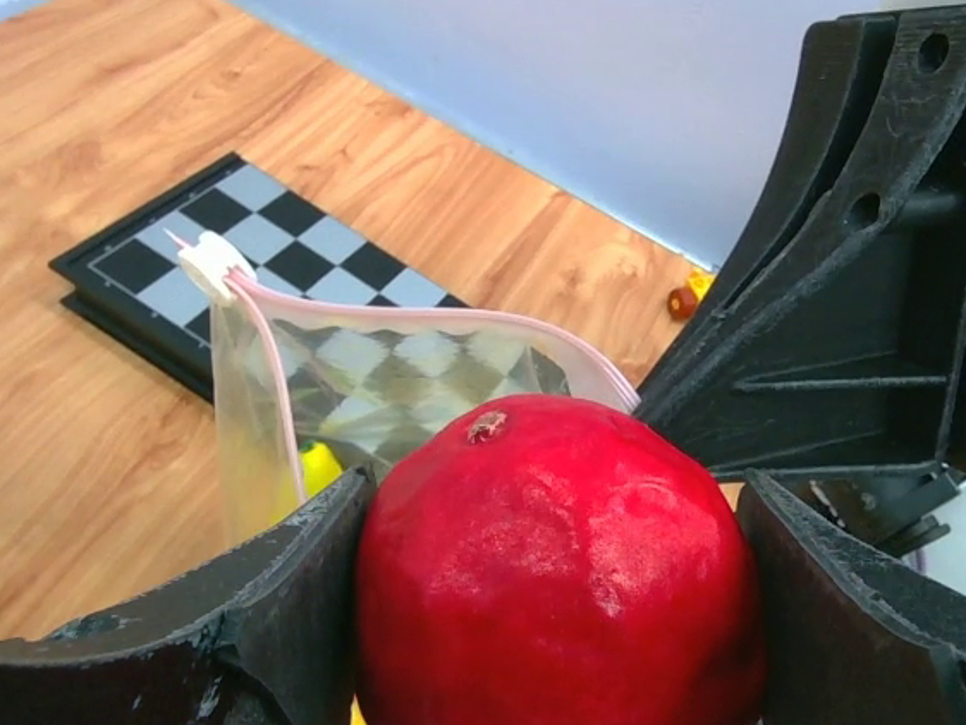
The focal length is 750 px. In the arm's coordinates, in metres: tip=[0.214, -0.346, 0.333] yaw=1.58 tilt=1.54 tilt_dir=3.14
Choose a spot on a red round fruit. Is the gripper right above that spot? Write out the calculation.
Red round fruit: pixel (561, 670)
Going straight down, the gripper lands at: (565, 485)
Error right in the image: about -0.008 m
Error up in the image: about -0.046 m
Image right, in the arm's axes = (cos(yaw), sin(yaw)) = (cos(1.58), sin(1.58)) = (-0.009, 1.000)
Image up, in the arm's axes = (-sin(yaw), cos(yaw)) = (-1.000, -0.009)
Move = error right * image right + error up * image up = -0.008 * (-0.009, 1.000) + (-0.046) * (-1.000, -0.009) = (0.046, -0.008) m
New position = tip + move = (0.214, -0.346) + (0.046, -0.008) = (0.260, -0.354) m
Length of the move = sqrt(0.046^2 + (-0.008)^2) = 0.047 m
Lined up (within 0.02 m)? 0.047 >= 0.02, so no
